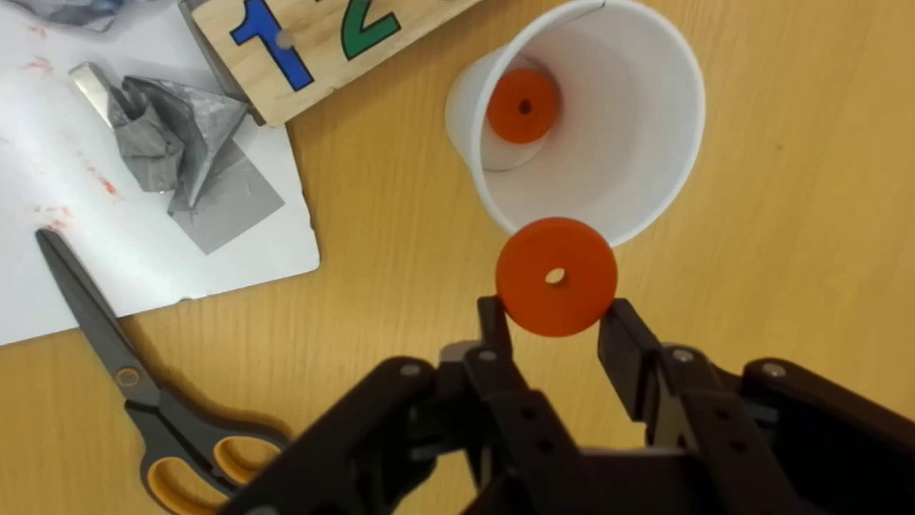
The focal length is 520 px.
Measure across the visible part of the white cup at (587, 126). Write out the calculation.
Physical span ≈ 8.4 cm
Endpoints: (519, 32), (654, 220)
Span in the image = √((654 - 519)² + (220 - 32)²) = 231 px
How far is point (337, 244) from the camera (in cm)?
28.3
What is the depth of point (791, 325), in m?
0.371
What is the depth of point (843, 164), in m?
0.331
